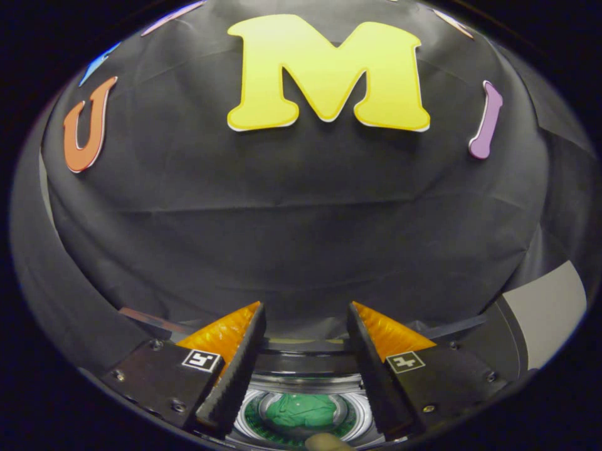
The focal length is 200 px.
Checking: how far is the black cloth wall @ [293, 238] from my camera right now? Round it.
44 cm.
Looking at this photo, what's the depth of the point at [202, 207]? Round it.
39 cm.
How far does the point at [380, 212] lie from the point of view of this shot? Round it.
41 cm.
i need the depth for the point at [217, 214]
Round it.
40 cm.
